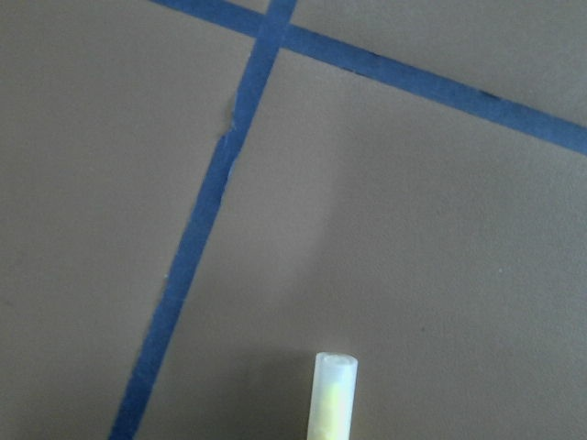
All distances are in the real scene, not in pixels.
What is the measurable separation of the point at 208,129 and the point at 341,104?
0.178 ft

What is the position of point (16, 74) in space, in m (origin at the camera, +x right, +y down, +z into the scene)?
(-0.114, -0.059, 0.173)

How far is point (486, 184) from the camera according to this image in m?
0.167

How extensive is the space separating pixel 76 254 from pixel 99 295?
19mm

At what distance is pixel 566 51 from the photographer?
166mm

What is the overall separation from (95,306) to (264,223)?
0.076 m

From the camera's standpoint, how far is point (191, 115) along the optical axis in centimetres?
17.1

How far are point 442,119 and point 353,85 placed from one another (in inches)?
1.48

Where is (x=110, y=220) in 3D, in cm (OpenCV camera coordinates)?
(-7.4, 0.1, 17.1)

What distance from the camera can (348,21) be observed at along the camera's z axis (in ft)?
0.555

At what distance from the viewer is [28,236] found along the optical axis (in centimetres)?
17.2

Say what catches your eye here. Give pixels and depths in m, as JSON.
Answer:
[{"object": "pale yellow stick", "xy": [334, 395], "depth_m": 0.158}]

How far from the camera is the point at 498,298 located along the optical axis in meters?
0.166

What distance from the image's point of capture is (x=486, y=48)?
167 mm

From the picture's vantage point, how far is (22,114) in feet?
0.568
